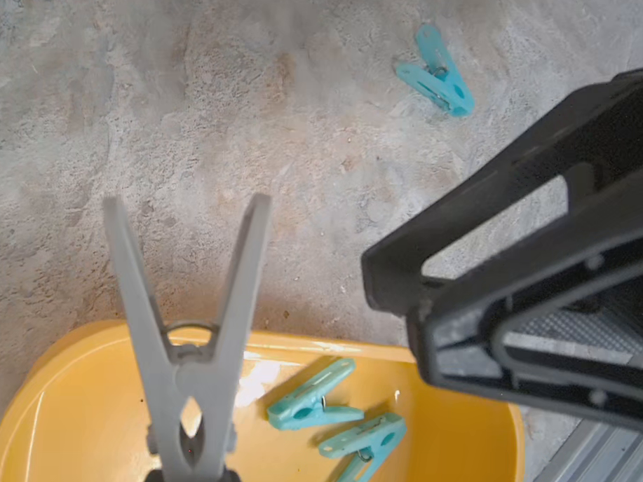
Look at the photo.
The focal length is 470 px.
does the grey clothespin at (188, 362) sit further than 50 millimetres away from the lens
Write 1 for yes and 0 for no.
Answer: 1
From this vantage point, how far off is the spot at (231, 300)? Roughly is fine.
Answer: 90 millimetres
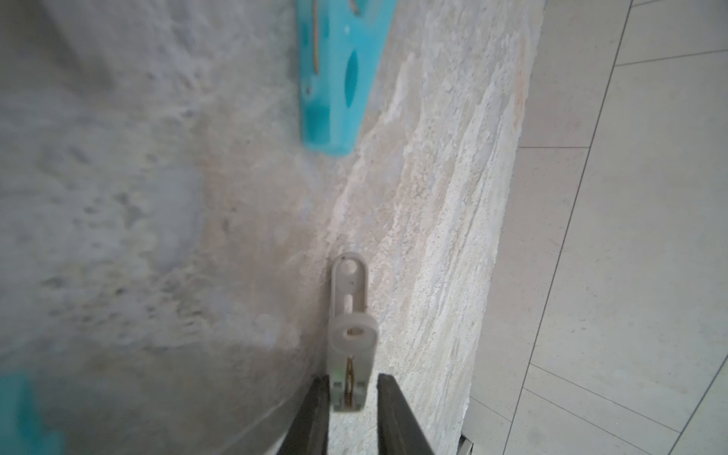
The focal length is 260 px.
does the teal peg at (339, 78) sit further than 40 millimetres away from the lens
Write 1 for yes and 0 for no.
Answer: 1
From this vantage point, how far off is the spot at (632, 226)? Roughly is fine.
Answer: 233 millimetres
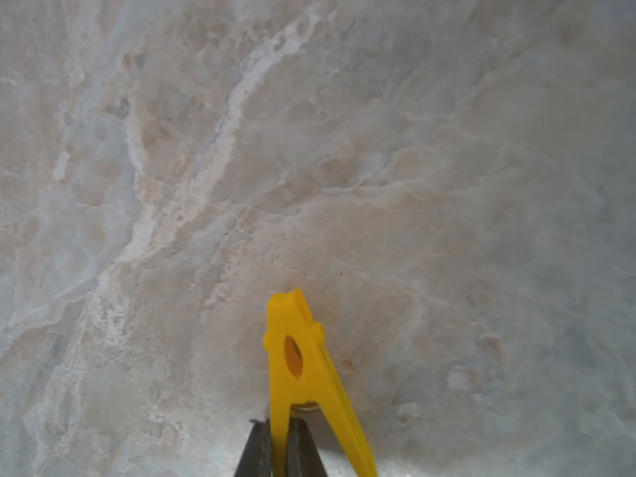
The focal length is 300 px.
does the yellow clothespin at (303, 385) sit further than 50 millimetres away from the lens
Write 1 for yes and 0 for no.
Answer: 1
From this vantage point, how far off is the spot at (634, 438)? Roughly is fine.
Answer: 85 millimetres
